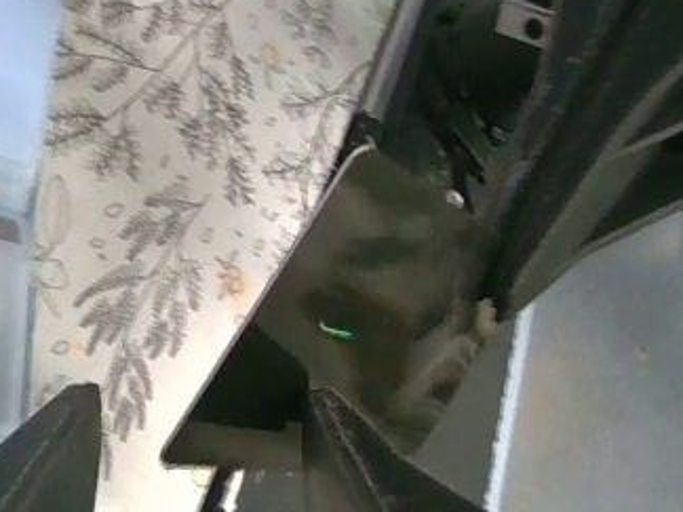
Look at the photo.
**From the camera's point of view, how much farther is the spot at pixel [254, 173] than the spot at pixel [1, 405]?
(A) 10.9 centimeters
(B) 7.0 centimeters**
(A)

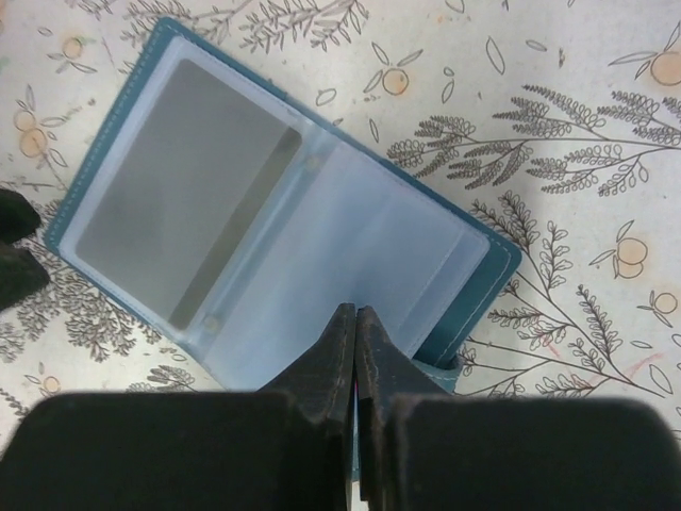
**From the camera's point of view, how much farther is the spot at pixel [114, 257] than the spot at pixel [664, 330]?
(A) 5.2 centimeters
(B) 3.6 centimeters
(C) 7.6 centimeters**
(B)

